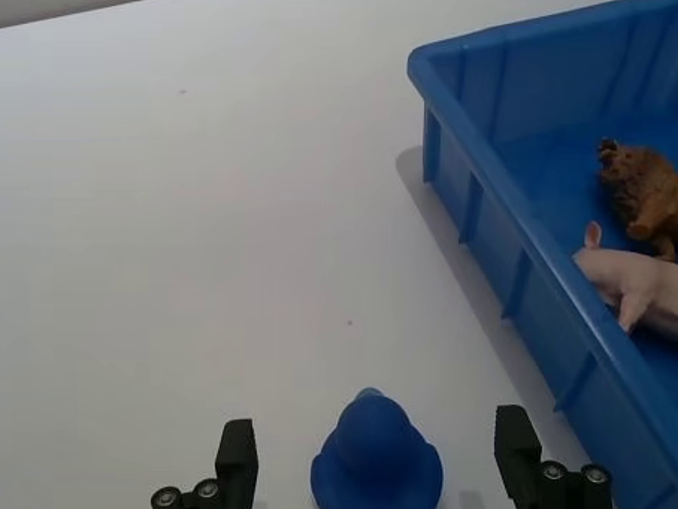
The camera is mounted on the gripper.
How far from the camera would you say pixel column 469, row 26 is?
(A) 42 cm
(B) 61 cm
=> A
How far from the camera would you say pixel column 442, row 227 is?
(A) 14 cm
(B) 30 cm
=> B
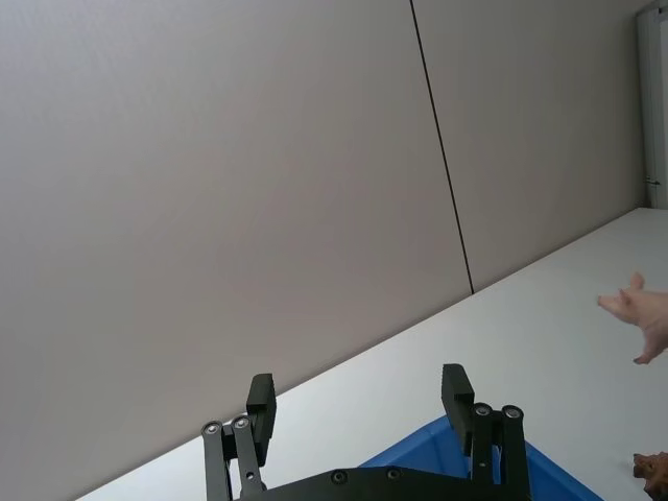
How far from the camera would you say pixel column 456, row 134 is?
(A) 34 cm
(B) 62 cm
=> B
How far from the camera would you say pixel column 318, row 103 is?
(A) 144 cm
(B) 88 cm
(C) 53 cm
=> C
